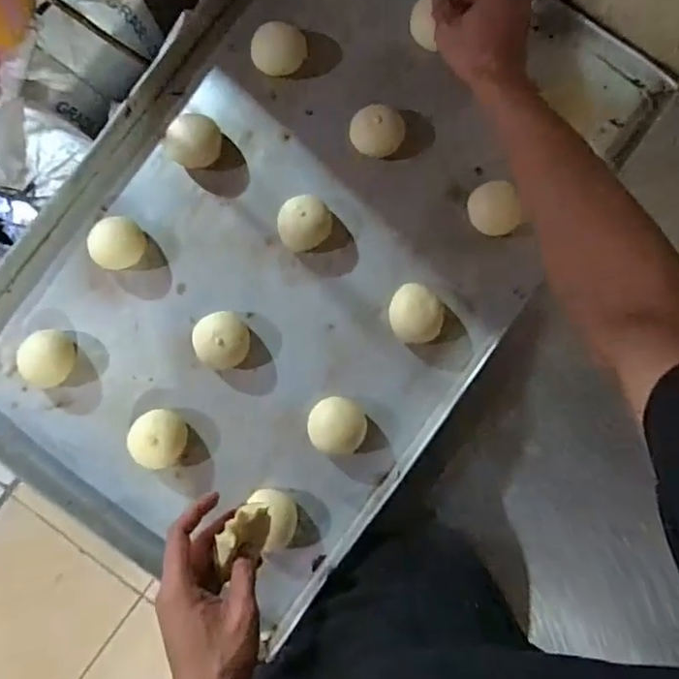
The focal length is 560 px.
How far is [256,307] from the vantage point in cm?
58.6

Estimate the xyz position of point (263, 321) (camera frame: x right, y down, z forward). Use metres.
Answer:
(-0.080, -0.021, 0.587)

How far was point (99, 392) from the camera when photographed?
0.583 metres

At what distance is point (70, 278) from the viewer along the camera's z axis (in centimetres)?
57.6

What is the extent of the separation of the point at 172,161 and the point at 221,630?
419mm

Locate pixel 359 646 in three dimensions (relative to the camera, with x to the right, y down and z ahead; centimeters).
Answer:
(1.4, 22.4, 44.4)

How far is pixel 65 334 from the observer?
1.854ft

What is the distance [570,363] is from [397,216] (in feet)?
0.773

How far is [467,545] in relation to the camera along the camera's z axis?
0.602 metres

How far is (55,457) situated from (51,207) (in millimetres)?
258

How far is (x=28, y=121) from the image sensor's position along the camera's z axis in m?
0.716

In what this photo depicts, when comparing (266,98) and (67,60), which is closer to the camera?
(266,98)

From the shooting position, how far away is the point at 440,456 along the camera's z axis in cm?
60.9

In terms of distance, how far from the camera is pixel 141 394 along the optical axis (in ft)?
1.904

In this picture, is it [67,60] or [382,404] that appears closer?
[382,404]

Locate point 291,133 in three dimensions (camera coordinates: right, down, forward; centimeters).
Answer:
(-5.1, -21.8, 56.8)

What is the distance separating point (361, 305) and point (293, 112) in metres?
0.215

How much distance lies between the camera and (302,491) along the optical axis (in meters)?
0.595

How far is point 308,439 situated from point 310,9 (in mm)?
454

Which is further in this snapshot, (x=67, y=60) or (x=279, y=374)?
(x=67, y=60)

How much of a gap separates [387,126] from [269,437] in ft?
1.118
